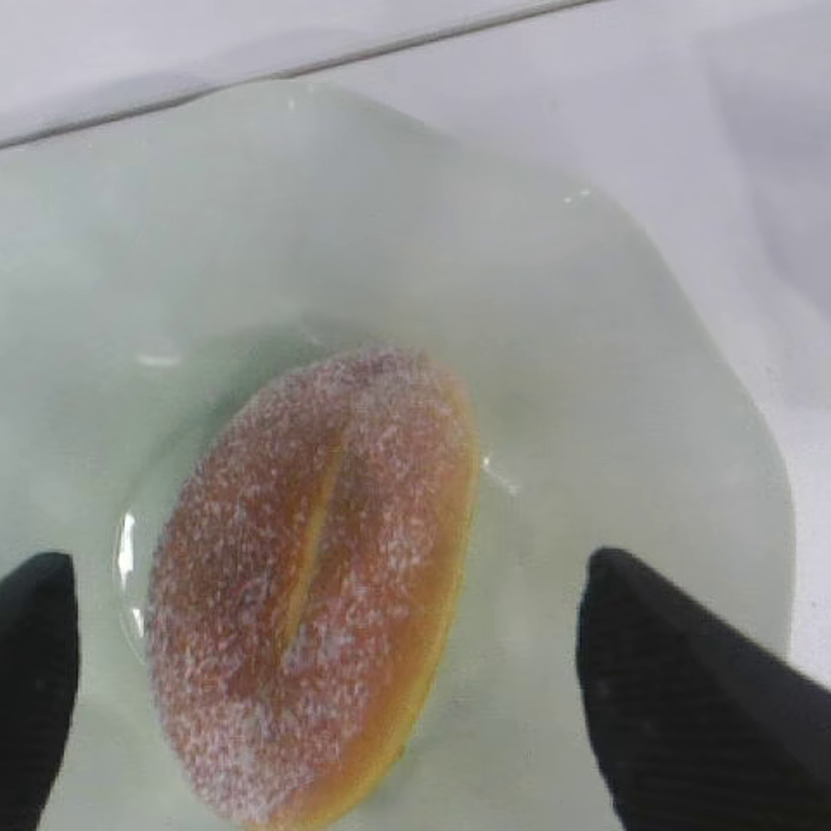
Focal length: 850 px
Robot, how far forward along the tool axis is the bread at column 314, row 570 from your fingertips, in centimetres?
3.5 cm

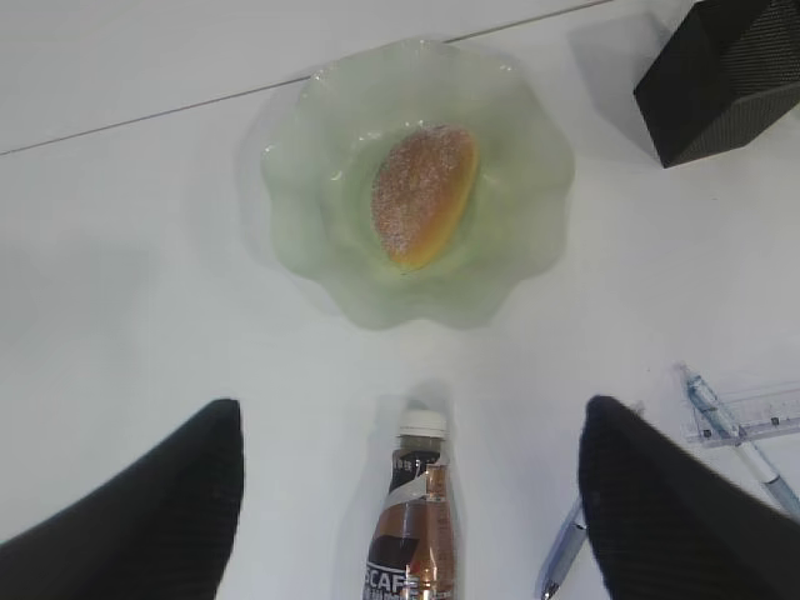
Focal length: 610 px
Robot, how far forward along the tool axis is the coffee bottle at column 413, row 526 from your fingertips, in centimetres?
20.0 cm

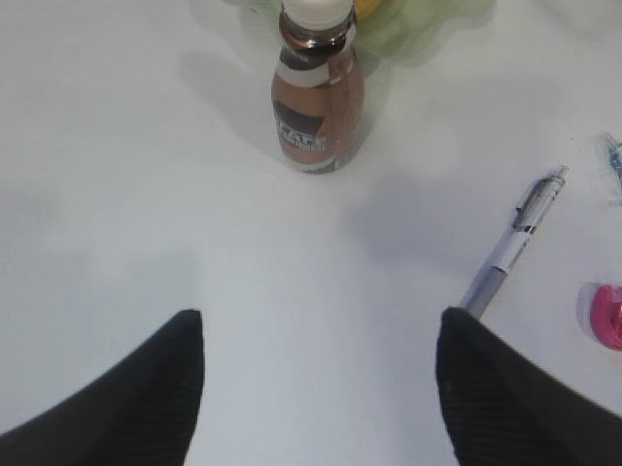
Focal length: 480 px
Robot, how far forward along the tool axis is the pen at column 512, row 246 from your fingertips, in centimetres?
19.9 cm

